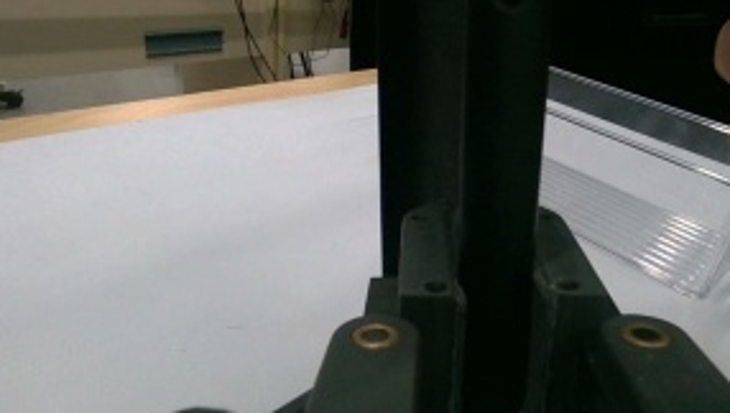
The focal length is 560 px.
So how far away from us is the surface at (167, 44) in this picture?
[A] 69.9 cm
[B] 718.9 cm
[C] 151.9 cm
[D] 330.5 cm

[C]

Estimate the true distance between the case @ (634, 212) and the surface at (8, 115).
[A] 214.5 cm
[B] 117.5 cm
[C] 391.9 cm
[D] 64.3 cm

[A]

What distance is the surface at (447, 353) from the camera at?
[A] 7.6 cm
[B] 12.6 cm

[A]

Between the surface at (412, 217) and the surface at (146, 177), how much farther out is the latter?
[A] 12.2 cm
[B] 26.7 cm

[B]

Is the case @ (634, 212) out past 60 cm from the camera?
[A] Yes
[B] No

[B]

